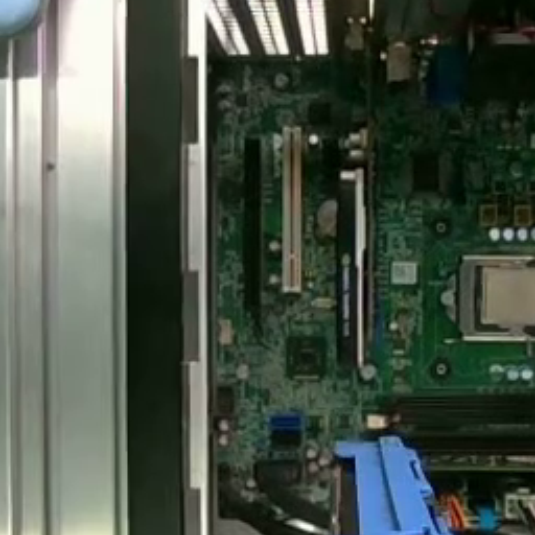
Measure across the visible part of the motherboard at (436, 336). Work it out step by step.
True size ~ 19.2 cm
Opposite edges: (430, 473), (448, 104)
Size in the image = sqrt((448 - 430)**2 + (473 - 104)**2) = 369 px
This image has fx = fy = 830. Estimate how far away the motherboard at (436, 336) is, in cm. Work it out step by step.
Distance from the camera = focal length * true size / size in the image = 830 * 19.2 / 369 = 43.2 cm
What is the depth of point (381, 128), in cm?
43.7
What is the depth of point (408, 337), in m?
0.437
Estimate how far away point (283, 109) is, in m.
0.438
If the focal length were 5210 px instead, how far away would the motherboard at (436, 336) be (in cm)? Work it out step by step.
Distance from the camera = focal length * true size / size in the image = 5210 * 19.2 / 369 = 271.1 cm
